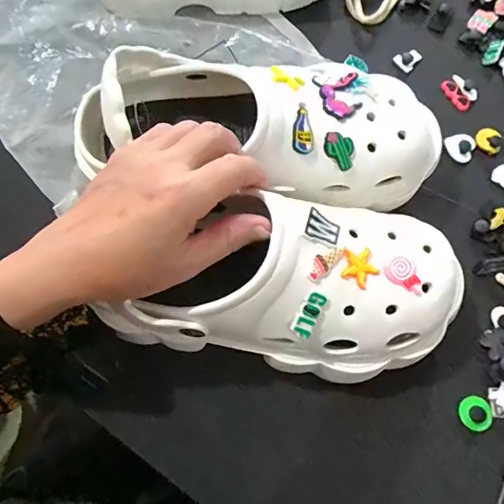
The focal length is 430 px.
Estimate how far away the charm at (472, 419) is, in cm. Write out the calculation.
Edge pixels: (475, 395), (475, 432)
True size ~ 2.8 cm
Size in the image = 432 - 395 = 37 px
Distance = focal length * true size / size in the image = 430 * 2.8 / 37 = 32.5 cm
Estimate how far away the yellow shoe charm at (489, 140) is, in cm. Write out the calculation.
Edge pixels: (489, 127), (489, 155)
True size ~ 2.6 cm
Size in the image = 155 - 127 = 28 px
Distance = focal length * true size / size in the image = 430 * 2.6 / 28 = 39.9 cm
